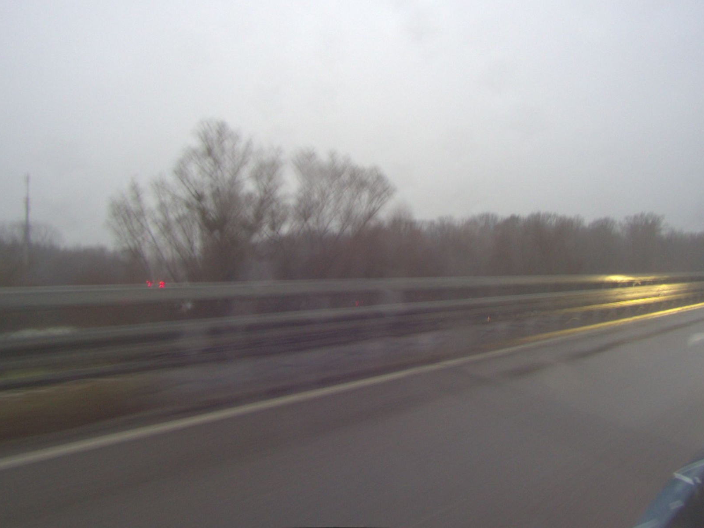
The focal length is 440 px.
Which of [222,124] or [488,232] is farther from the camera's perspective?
[488,232]

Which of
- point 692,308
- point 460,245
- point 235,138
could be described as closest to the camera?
point 235,138

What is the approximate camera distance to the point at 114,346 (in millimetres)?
37200

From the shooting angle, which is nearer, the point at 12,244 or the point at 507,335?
the point at 507,335

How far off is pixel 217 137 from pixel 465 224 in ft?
122

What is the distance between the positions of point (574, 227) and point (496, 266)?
20.4 ft

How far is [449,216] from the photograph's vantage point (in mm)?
37247

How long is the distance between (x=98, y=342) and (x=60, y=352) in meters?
9.50

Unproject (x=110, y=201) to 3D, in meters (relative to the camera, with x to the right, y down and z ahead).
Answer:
(-29.96, -7.45, 53.15)

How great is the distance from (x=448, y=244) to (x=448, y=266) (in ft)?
6.36

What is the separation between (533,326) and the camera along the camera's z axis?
10.1 m

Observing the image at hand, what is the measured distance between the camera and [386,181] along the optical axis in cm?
3968

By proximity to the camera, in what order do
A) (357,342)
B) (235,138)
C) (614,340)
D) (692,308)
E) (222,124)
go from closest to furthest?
(222,124), (235,138), (614,340), (692,308), (357,342)

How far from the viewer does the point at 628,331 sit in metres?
10.2

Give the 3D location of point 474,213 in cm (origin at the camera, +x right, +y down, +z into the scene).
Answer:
(1052, -421, 3785)

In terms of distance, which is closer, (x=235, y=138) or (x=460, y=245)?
(x=235, y=138)

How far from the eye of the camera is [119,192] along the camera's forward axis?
47.0m

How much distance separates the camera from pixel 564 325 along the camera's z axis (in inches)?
415

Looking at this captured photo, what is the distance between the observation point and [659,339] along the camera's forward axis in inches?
355

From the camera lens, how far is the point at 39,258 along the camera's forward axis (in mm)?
28190

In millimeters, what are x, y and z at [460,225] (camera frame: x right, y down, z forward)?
(9267, -3146, 37887)

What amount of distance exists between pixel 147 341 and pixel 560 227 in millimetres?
34421

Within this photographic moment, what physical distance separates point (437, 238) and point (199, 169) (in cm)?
2341
